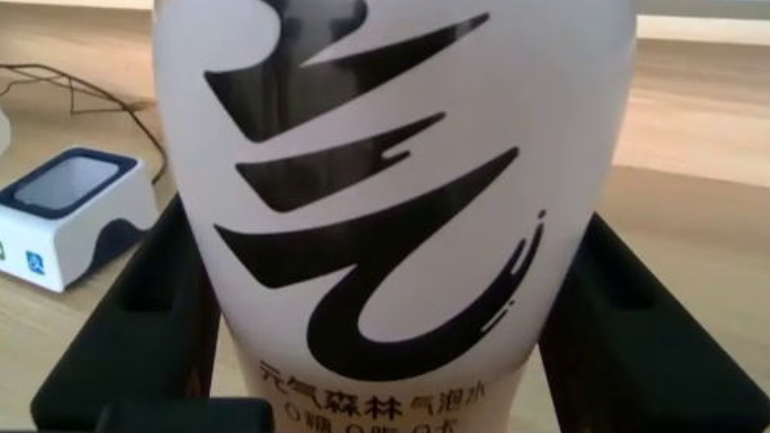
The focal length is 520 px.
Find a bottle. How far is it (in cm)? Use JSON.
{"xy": [388, 257], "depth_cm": 6.9}
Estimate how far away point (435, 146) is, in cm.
6.3
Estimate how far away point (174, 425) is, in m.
0.060
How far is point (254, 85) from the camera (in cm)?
6.4
